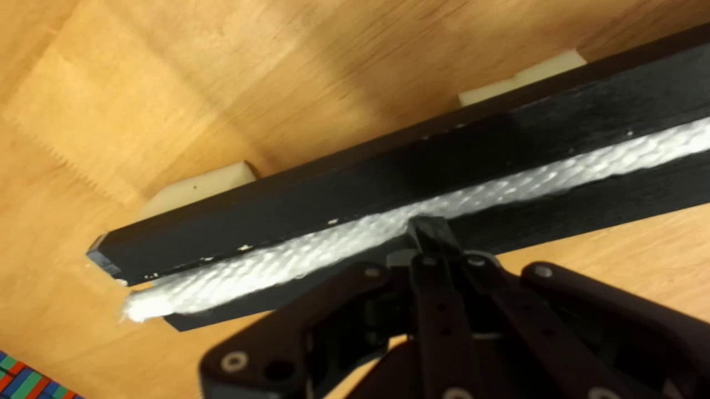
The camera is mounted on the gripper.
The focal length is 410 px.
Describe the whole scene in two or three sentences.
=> A white braided cord or rope lies along a long black channel on a light wooden surface. A dark gripper reaches in from the bottom with its tip at the cord, and pale pieces stick out from behind the channel. A bit of something with multicoloured stripes shows in the bottom left corner.
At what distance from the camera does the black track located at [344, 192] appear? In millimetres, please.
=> approximately 160mm
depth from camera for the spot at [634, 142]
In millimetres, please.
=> approximately 139mm
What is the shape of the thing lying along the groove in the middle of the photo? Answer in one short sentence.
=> It is long, thin and roughly straight, like a cord.
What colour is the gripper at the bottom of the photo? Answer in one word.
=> Black
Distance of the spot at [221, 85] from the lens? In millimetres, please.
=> approximately 203mm
